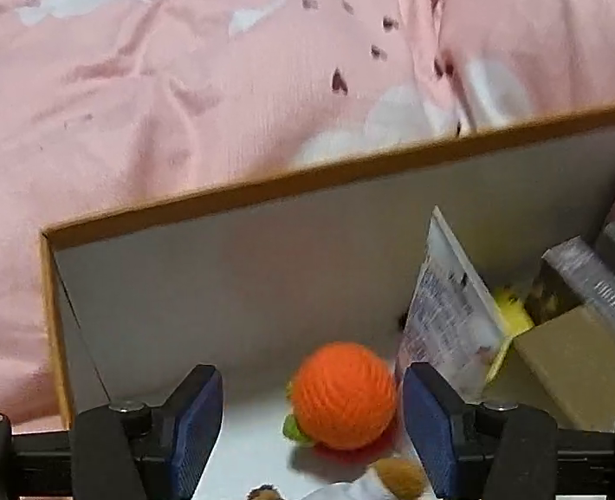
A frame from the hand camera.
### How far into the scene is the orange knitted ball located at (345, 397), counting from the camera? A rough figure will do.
~0.24 m

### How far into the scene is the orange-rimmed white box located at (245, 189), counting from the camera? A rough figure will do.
~0.22 m

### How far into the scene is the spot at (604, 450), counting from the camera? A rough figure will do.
~0.09 m

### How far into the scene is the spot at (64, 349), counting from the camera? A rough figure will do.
~0.19 m

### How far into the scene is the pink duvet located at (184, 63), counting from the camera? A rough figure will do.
~0.35 m

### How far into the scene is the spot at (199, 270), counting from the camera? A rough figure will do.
~0.24 m

